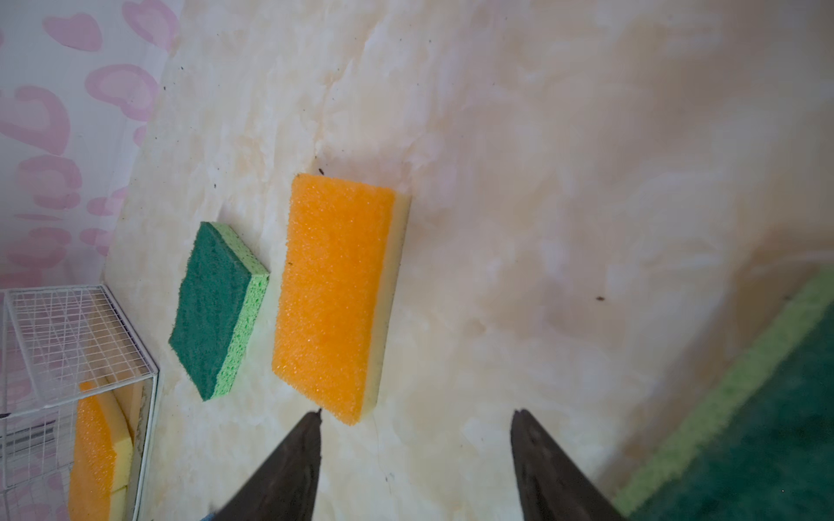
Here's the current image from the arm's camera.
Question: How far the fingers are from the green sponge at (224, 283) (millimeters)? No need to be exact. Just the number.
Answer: 182

